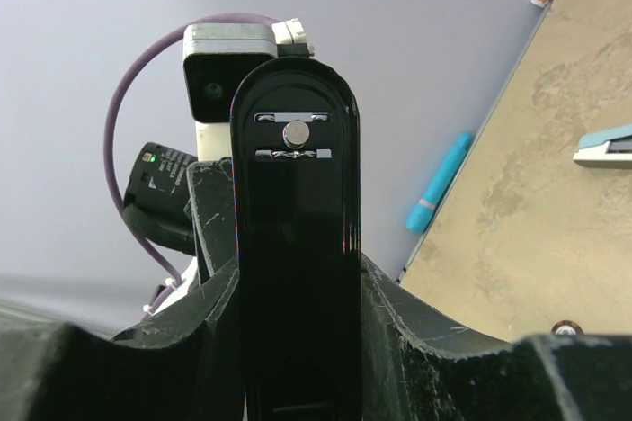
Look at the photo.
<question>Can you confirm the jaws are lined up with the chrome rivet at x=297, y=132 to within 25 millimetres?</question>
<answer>no</answer>
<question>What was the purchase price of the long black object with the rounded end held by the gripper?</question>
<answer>The photo does not show this.</answer>
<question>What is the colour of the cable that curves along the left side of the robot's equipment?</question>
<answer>Purple</answer>
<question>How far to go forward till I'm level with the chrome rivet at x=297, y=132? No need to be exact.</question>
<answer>10 millimetres</answer>
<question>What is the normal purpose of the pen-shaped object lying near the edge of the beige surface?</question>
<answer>Writing or drawing</answer>
